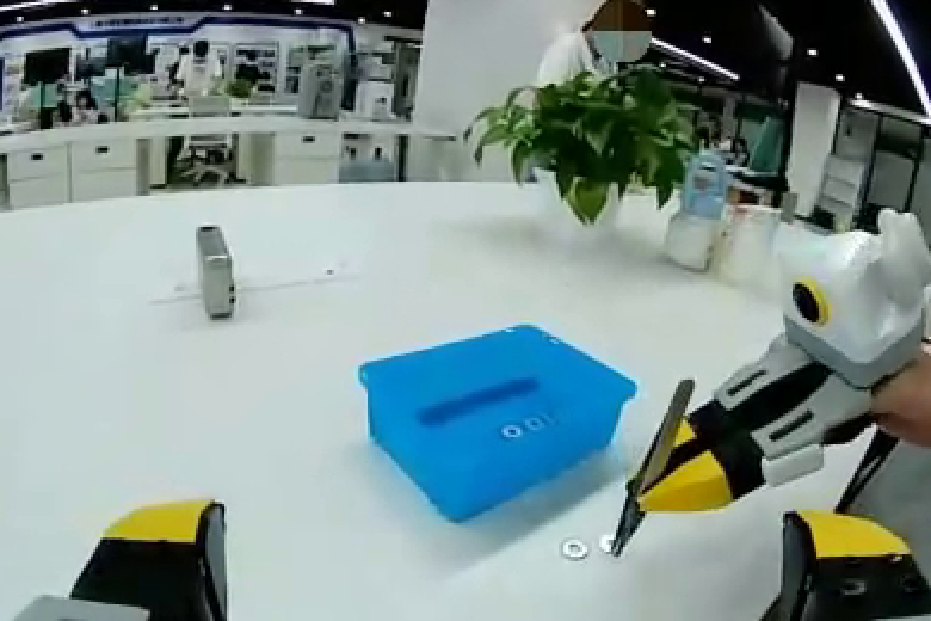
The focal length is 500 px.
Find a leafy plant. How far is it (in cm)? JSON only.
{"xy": [595, 132], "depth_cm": 73.6}
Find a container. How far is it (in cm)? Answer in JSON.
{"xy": [485, 414], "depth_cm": 37.9}
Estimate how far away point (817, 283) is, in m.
0.209
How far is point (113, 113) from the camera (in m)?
3.791
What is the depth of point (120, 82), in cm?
378.4
